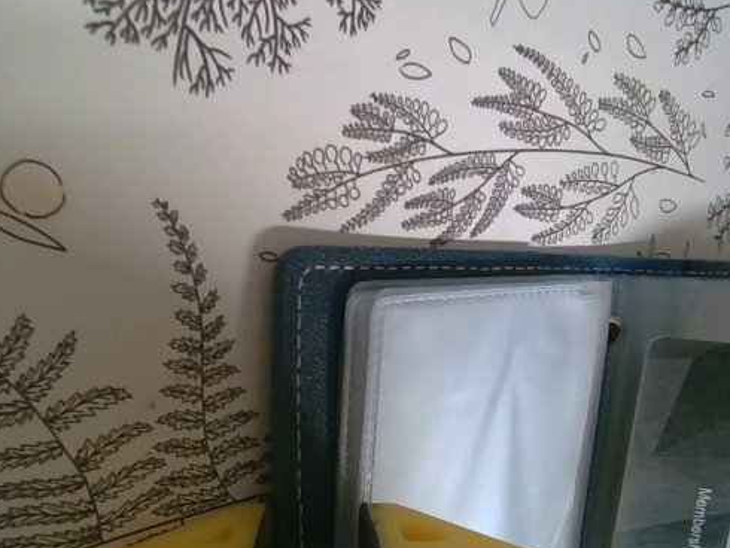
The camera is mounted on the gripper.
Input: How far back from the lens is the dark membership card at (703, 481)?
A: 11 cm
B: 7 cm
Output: A
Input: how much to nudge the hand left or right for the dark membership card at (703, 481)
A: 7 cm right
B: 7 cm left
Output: A
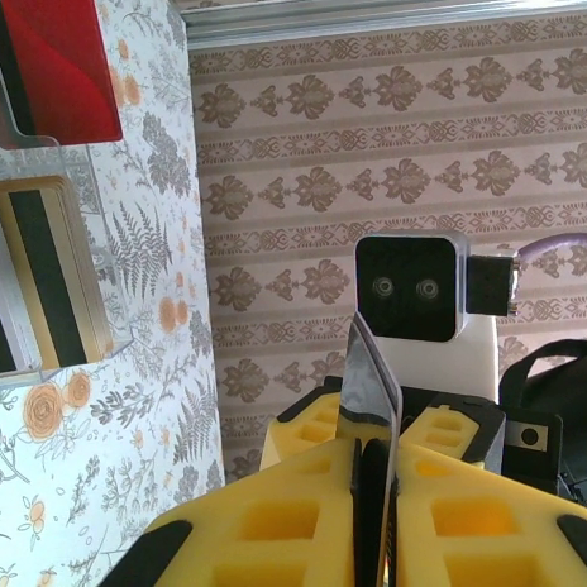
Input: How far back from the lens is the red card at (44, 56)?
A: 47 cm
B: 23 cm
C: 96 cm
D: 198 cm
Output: B
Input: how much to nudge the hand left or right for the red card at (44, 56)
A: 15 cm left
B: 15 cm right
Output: A
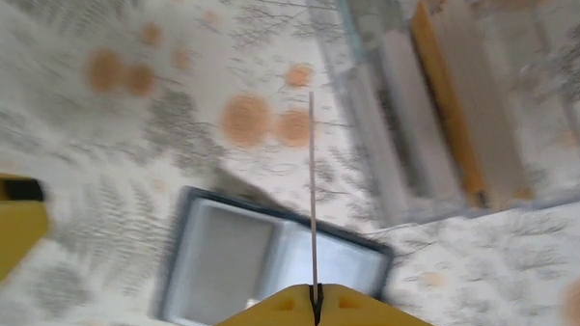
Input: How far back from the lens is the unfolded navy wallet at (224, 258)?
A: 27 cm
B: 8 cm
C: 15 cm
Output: A
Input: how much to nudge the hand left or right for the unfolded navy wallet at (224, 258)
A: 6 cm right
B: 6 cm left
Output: B
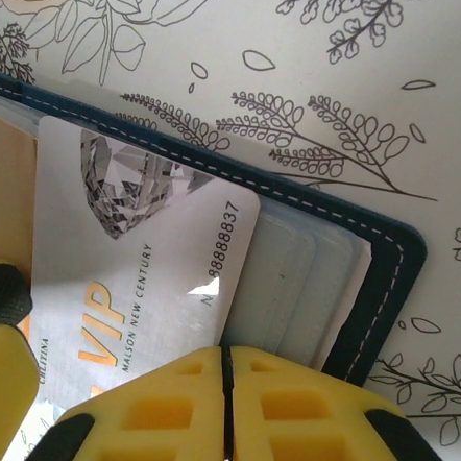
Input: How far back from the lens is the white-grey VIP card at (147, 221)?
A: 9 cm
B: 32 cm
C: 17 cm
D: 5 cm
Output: A
